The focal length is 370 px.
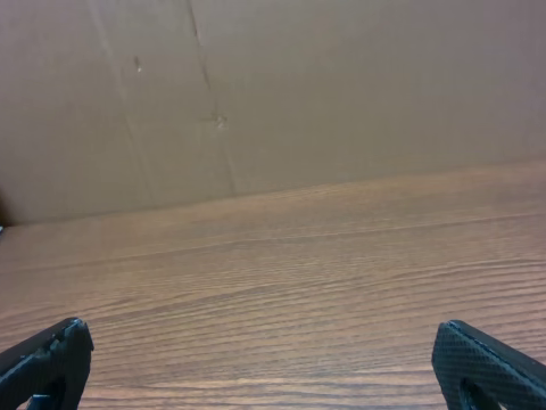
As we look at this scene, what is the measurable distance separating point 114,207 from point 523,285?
24.27 inches

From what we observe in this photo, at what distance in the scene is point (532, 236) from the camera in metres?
0.413

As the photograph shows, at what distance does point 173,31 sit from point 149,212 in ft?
0.989

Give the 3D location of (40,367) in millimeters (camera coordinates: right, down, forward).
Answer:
(-47, 33, 73)

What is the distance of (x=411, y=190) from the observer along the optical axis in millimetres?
560

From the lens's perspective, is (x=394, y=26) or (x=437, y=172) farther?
(x=437, y=172)

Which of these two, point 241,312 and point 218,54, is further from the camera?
point 218,54

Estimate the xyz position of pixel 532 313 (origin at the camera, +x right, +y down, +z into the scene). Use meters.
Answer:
(0.222, 0.093, 0.319)

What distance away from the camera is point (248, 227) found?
21.35 inches

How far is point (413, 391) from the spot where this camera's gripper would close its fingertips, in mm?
232

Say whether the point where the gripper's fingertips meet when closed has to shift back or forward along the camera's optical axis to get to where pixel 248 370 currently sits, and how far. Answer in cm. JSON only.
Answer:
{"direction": "forward", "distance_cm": 21.9}

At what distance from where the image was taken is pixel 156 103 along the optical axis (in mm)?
576

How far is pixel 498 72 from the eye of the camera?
53.8 centimetres

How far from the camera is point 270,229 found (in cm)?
52.5

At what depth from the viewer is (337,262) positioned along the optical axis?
43.0 cm

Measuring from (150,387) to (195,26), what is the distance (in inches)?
18.31

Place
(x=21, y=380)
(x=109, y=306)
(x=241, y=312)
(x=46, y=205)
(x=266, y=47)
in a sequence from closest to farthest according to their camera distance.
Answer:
1. (x=21, y=380)
2. (x=241, y=312)
3. (x=109, y=306)
4. (x=266, y=47)
5. (x=46, y=205)

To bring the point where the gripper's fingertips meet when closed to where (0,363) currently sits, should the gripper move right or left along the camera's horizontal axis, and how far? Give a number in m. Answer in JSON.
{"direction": "left", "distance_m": 0.047}

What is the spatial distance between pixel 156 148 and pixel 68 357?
562 millimetres

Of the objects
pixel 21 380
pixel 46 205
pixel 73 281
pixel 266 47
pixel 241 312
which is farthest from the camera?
pixel 46 205

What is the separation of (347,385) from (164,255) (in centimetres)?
31.1

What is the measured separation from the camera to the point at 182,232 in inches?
21.95

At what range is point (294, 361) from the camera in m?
0.315

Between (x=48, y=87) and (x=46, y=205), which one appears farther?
(x=46, y=205)

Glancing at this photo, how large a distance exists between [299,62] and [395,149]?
0.672 ft

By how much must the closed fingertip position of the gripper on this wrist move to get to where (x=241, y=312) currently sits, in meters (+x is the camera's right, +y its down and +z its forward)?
(-0.029, 0.076, 0.285)

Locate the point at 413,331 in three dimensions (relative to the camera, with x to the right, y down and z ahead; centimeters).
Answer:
(12.2, 11.0, 32.3)
